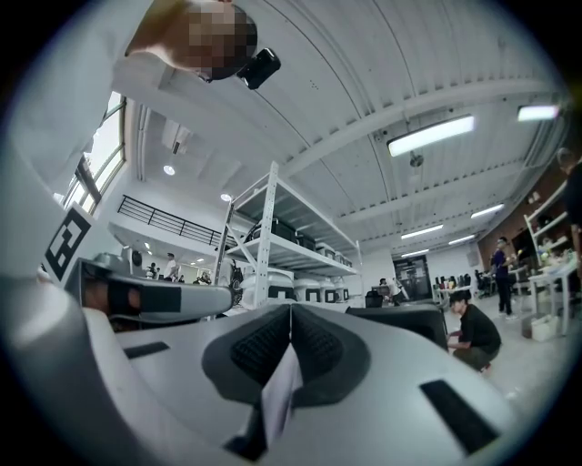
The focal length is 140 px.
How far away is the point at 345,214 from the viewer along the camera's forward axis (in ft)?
10.54

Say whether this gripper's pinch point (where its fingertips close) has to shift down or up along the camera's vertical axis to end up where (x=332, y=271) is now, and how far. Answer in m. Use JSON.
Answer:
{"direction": "down", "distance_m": 0.439}

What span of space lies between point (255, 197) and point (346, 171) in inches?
66.17

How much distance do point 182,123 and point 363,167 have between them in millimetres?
2534

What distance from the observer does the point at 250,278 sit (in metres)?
0.87

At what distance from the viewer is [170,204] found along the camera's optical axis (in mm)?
4340

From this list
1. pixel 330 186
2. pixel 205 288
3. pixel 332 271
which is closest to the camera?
pixel 205 288

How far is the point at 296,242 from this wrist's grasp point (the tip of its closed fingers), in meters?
1.02

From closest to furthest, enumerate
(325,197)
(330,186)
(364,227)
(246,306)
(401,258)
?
(246,306) → (330,186) → (325,197) → (364,227) → (401,258)

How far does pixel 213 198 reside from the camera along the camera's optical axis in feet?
16.98

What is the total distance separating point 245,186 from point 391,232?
186.44 inches

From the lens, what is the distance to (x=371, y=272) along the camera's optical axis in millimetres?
4675

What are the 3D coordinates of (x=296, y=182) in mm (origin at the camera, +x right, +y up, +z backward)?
(73, 878, -2292)

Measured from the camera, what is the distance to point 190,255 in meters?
5.04

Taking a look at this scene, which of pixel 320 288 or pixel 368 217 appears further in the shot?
pixel 368 217

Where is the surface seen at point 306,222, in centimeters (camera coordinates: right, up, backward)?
(15.7, 11.2, -141.9)

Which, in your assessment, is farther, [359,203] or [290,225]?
[359,203]

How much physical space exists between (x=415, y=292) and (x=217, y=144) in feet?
23.11

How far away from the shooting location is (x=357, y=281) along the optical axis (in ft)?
15.46

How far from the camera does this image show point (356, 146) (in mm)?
1601

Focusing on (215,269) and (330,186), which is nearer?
(215,269)

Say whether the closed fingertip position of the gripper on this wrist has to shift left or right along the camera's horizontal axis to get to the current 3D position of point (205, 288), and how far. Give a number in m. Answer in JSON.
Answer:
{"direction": "left", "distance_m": 0.061}

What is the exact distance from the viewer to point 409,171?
5.917 feet

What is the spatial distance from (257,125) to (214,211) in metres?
5.12

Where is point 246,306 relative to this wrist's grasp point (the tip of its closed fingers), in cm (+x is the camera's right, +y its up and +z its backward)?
(-27.6, -40.6, -68.0)

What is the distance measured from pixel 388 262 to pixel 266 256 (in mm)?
5305

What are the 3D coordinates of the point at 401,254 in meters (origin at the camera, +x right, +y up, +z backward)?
(4.141, -0.795, -4.369)
